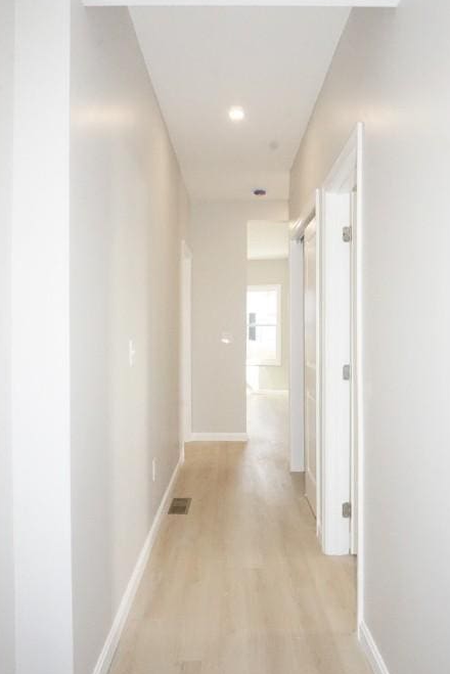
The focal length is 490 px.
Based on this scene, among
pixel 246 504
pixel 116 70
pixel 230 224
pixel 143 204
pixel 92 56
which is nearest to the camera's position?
pixel 92 56

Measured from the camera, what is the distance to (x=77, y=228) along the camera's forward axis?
4.99 ft

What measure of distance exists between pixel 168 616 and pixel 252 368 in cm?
812

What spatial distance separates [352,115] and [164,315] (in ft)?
6.00

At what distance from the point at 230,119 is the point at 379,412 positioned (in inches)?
97.3

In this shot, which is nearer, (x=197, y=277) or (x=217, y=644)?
(x=217, y=644)

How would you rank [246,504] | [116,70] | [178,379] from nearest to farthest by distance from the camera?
[116,70]
[246,504]
[178,379]

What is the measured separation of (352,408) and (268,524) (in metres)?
1.06

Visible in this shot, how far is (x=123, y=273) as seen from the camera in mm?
2146

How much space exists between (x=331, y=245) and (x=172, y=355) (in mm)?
1674

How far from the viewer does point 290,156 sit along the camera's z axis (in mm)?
4158

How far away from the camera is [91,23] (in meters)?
1.70

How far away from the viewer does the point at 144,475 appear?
2.67 metres

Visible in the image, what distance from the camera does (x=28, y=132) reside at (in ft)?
4.74

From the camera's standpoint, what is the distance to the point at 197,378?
5619 mm

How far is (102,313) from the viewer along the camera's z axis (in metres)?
1.82

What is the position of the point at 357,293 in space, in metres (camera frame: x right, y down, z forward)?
(0.56, -0.18, 2.04)

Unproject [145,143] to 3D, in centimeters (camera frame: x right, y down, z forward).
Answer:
(-44, -108, 272)

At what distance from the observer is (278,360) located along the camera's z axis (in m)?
9.91

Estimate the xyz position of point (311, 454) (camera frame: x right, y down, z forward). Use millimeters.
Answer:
(625, 849, 3509)

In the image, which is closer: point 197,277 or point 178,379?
point 178,379

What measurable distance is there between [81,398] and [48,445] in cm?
18

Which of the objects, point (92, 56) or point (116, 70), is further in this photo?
point (116, 70)
